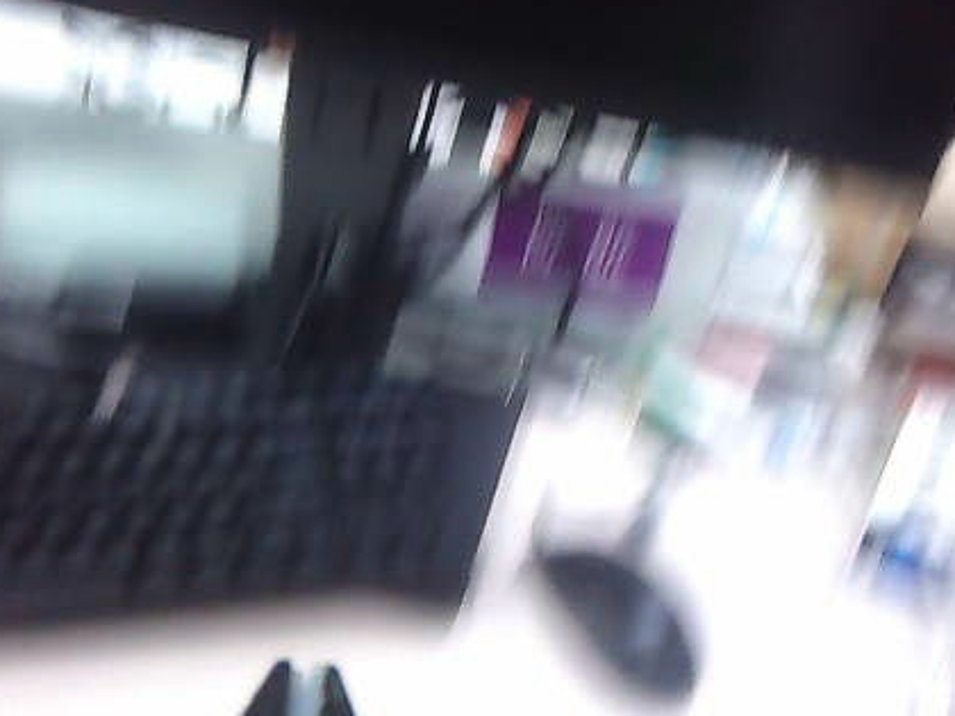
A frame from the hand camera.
To center on the black keyboard at (x=94, y=501), the arm must translate left.
The fingertips would draw level with the black keyboard at (x=94, y=501) after a forward move of 12.8 inches.
